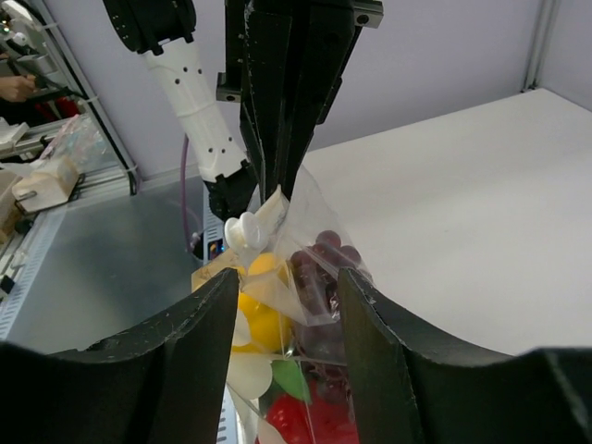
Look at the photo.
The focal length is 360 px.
Operator: Next, the distance between point [223, 92] and point [383, 339]. Measure in m. Tell me briefly.
Robot: In the real scene, point [223, 92] and point [383, 339] are separated by 0.210 m, point to point.
Operator: How far is it from point [465, 240] over to point [13, 162] in m? Tell me briefly.
Robot: The Euclidean distance from point [465, 240] to point [13, 162] measures 1.412 m.
Operator: hey which is further back, point [414, 127] or point [13, 162]
Tell me briefly.
Robot: Between point [13, 162] and point [414, 127], the one that lies farther from the camera is point [13, 162].
Operator: Looking at this photo, is point [383, 339] or point [199, 215] farther from where the picture was taken? Tell me briefly.
Robot: As for point [383, 339] and point [199, 215], the farther away is point [199, 215].
Operator: How far does point [7, 143] lie from the point of view of this shot in m? Tell me briefly.
Robot: The z-distance from the camera to point [7, 143] is 1.188 m.
Operator: Estimate the real-world distance between point [7, 143] and point [199, 215]. Measure in m. Tell me briefly.
Robot: From point [7, 143] to point [199, 215] it is 0.908 m.
